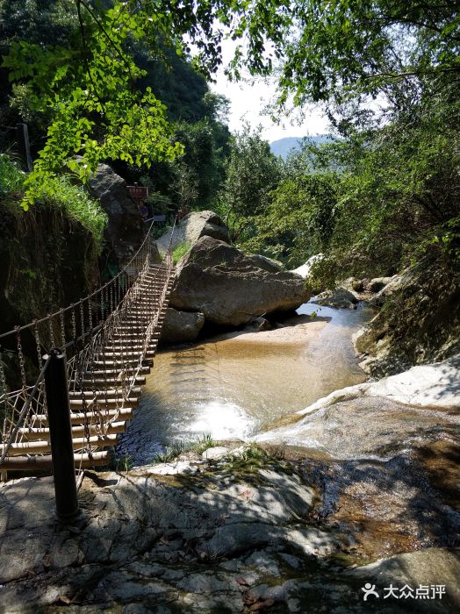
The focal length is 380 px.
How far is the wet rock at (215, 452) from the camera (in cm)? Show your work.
Opposite edges: (202, 453), (229, 453)
True span: about 24.6 cm
Apparent span = 229 - 202 = 27 px
Depth = focal length * true span / apparent span = 380 * 24.6 / 27 = 346.2 cm
